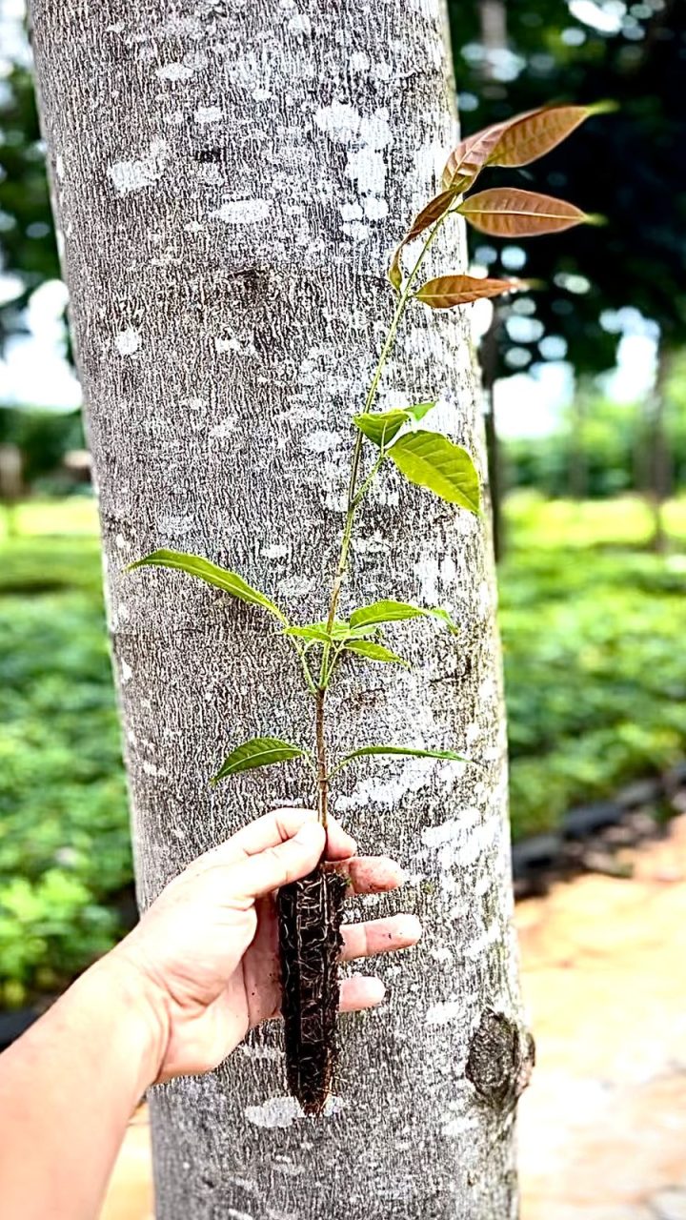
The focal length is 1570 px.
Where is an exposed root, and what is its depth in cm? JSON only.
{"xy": [312, 983], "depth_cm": 80.4}
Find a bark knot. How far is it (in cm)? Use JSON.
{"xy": [499, 1059], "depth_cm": 89.8}
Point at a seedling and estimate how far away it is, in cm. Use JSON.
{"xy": [380, 617], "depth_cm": 77.4}
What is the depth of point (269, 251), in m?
0.814
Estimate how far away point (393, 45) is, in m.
0.829
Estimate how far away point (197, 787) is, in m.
0.860
